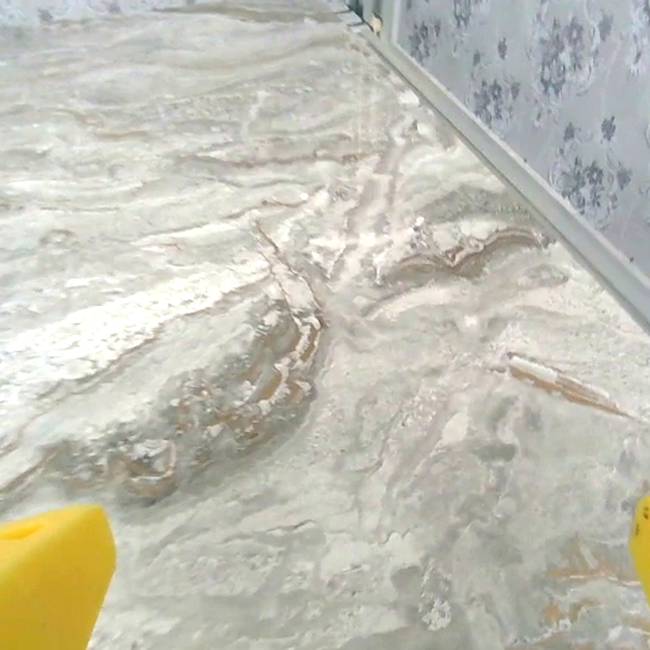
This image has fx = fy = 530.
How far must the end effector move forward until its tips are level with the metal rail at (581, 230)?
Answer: 285 millimetres
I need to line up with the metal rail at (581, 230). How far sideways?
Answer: Right: 148 millimetres
